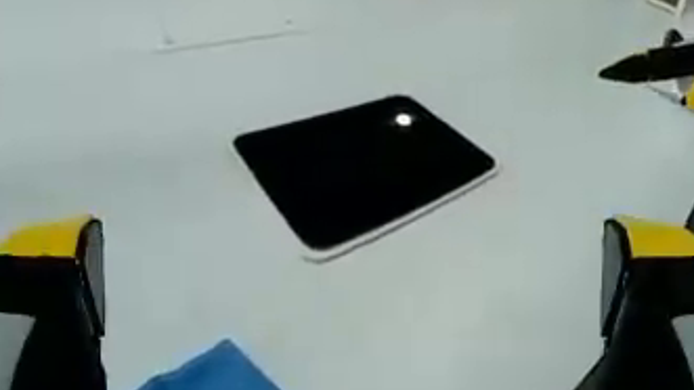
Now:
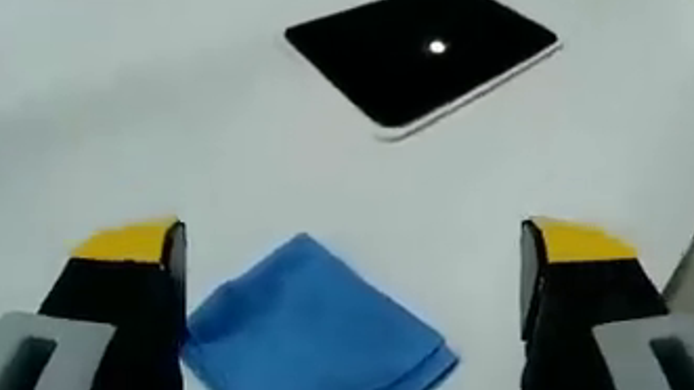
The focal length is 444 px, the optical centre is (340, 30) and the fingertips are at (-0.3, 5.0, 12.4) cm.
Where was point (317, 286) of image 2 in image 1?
[235, 386]
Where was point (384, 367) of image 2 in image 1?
out of view
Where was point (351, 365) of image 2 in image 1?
out of view
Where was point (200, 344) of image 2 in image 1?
out of view
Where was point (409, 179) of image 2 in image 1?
[330, 301]
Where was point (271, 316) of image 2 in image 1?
out of view
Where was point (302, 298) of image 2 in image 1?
out of view
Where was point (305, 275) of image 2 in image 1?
[226, 376]
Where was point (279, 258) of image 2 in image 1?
[205, 360]
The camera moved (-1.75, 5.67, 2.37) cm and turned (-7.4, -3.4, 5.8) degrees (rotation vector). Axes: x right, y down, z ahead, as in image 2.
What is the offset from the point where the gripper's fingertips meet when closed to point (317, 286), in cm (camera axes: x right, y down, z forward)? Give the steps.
Same point in image 1: (235, 386)
Lens distortion: too large to triangulate
Estimated depth ≈ 18.7 cm
Right of the camera ≈ -1.1 cm
Down from the camera ≈ 12.2 cm
From the fingertips = (right, down, depth) - fingertips = (-1.1, 12.2, 18.7) - (-0.3, 5.0, 12.4) = (-0.8, 7.2, 6.3) cm
Would closing now pinch that exact spot? no
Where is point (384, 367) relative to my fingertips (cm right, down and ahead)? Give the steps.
Same point in image 1: out of view, so can't triangulate
Estimated depth ≈ 15.3 cm
Right of the camera ≈ 1.9 cm
Down from the camera ≈ 14.8 cm
From the fingertips = (right, down, depth) - fingertips = (1.9, 14.8, 15.3) - (-0.3, 5.0, 12.4) = (2.2, 9.8, 2.9) cm
Would closing now pinch that exact spot? no
